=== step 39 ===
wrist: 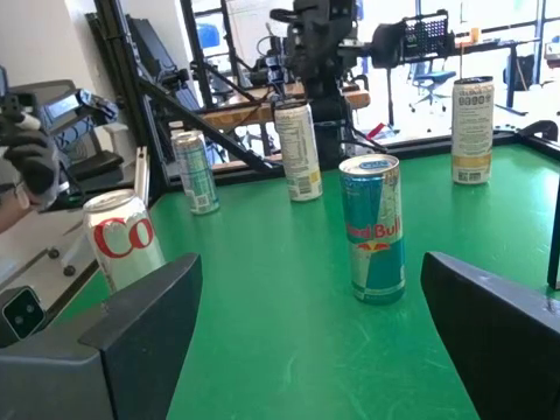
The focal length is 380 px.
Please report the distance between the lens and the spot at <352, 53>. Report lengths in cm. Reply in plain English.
Measured from the camera, the spot at <352, 53> is 57.9 cm away.
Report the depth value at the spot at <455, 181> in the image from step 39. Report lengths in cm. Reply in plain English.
Looking through the camera, the spot at <455, 181> in the image from step 39 is about 61.8 cm away.
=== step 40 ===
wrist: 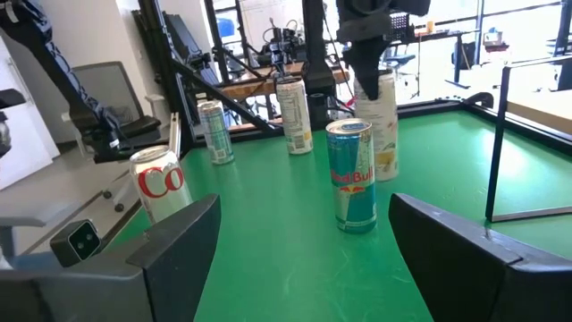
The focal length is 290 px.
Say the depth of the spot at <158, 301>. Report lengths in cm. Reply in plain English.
The spot at <158, 301> lies at roughly 6.4 cm from the camera.
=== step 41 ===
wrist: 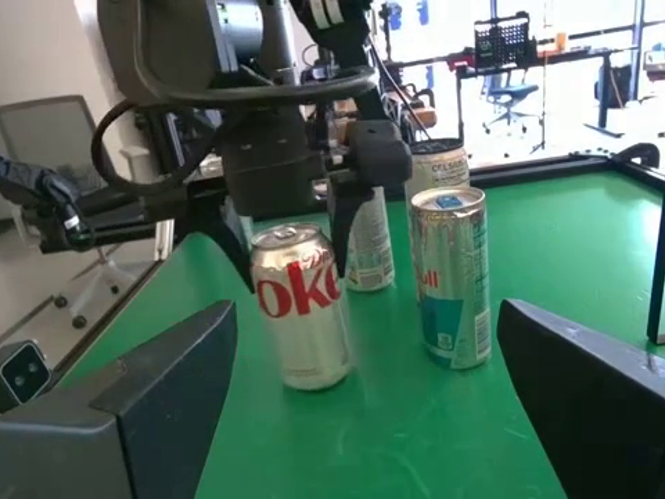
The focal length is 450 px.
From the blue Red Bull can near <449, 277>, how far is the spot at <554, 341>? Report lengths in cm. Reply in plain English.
A string stretched from the blue Red Bull can near <449, 277> to the spot at <554, 341> would measure 25.1 cm.
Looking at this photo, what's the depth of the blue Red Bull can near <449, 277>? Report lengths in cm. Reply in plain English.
The blue Red Bull can near <449, 277> sits 33.1 cm from the camera.
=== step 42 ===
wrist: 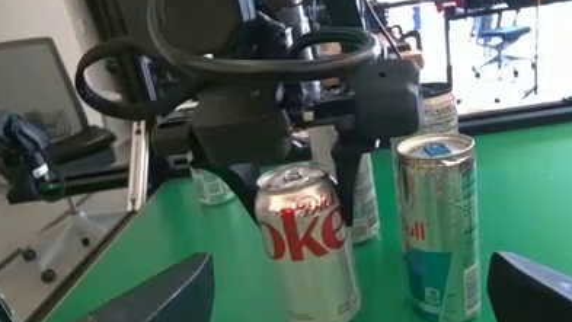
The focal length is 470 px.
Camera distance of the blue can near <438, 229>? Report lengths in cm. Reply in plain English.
Along the camera's viewing axis, the blue can near <438, 229> is 32.2 cm out.
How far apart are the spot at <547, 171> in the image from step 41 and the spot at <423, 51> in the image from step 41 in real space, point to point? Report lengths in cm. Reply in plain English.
Between the spot at <547, 171> in the image from step 41 and the spot at <423, 51> in the image from step 41, the distance is 294.3 cm.
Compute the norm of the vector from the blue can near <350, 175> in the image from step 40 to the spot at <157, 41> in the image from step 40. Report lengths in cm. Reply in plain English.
As the crow flies, the blue can near <350, 175> in the image from step 40 to the spot at <157, 41> in the image from step 40 is 61.9 cm.
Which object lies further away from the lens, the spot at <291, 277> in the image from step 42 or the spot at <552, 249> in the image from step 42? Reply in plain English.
Ranking the spot at <291, 277> in the image from step 42 and the spot at <552, 249> in the image from step 42 by depth, the farther comes out as the spot at <552, 249> in the image from step 42.
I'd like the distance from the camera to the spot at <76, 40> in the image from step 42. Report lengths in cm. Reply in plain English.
The spot at <76, 40> in the image from step 42 is at a depth of 355.3 cm.
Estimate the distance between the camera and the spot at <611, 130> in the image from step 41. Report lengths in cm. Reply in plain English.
Judging by eye, the spot at <611, 130> in the image from step 41 is 340.1 cm from the camera.
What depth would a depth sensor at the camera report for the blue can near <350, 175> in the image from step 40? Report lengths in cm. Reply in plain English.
From where the picture was taken, the blue can near <350, 175> in the image from step 40 is about 33.1 cm away.
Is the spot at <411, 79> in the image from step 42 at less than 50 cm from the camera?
Yes.
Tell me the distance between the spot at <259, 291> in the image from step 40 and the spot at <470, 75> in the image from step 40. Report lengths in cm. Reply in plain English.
Taking depth into account, the spot at <259, 291> in the image from step 40 and the spot at <470, 75> in the image from step 40 are 401.2 cm apart.
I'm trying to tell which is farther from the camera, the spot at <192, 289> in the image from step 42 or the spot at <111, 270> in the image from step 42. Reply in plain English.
Of the spot at <192, 289> in the image from step 42 and the spot at <111, 270> in the image from step 42, the more distant from the viewpoint is the spot at <111, 270> in the image from step 42.
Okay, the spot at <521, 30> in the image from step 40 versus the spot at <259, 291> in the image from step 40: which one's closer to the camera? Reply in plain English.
Weighing the spot at <521, 30> in the image from step 40 against the spot at <259, 291> in the image from step 40 for camera distance, the nearer is the spot at <259, 291> in the image from step 40.
